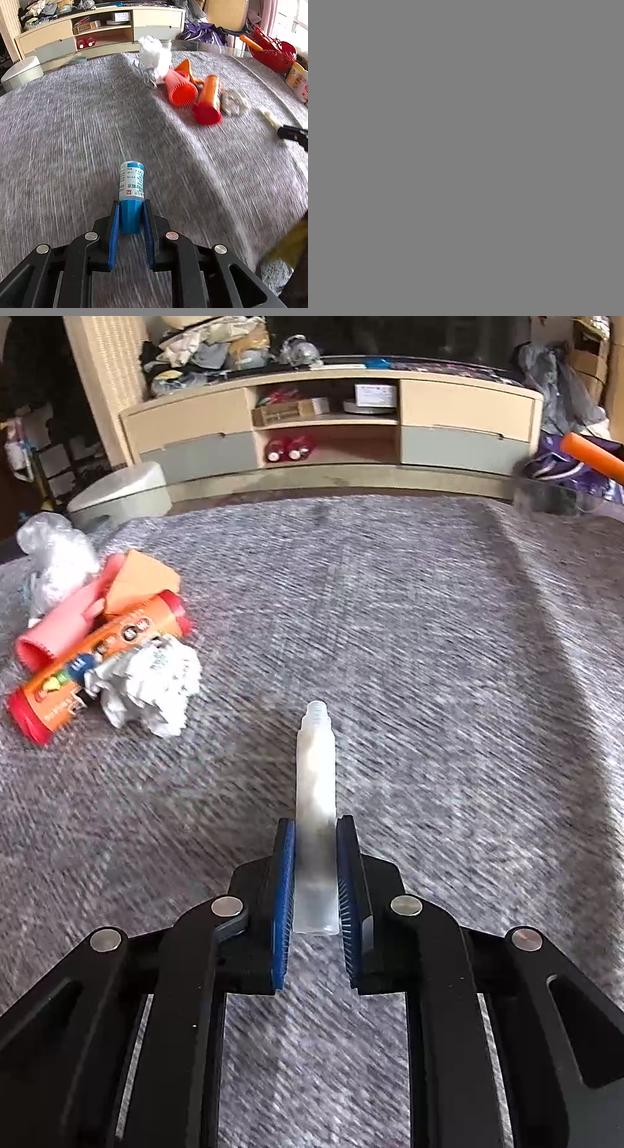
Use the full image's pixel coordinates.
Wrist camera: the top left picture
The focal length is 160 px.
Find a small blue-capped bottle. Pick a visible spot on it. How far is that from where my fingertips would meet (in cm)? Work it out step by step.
Where the fingertips would meet: pixel (131, 207), depth ≈ 13.1 cm
Small blue-capped bottle: pixel (131, 185), depth ≈ 11.7 cm
Forward = object depth - fingertip depth = 11.7 - 13.1 = -1.4 cm
Right of the fingertips ≈ 0.0 cm
Down from the fingertips ≈ -2.1 cm
Total distance = √(forward² + right² + down²) = √((-1.4)² + 0.0² + (-2.1)²) = 2.5 cm
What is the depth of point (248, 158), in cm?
14.4
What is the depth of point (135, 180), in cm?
11.9
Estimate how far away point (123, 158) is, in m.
0.150
